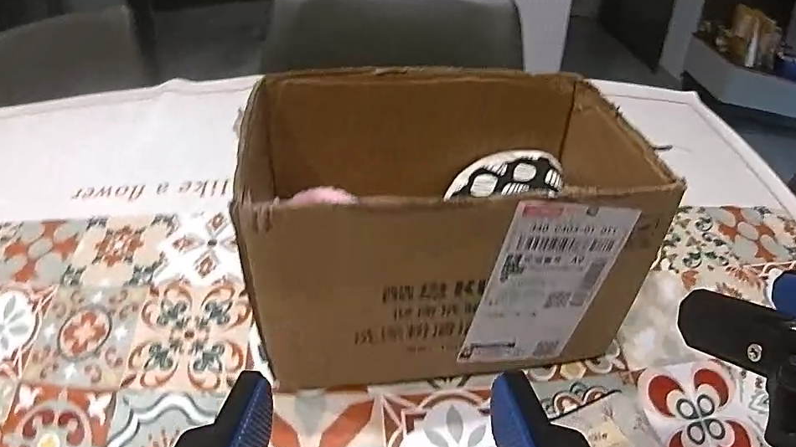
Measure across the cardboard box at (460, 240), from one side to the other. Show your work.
Actual size: about 20.2 cm
Edge pixels: (448, 69), (470, 372)
Apparent size = sqrt((470 - 448)^2 + (372 - 69)^2) = 304 px
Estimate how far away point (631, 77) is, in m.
2.50
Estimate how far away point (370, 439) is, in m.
0.30
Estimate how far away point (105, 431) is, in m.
0.29
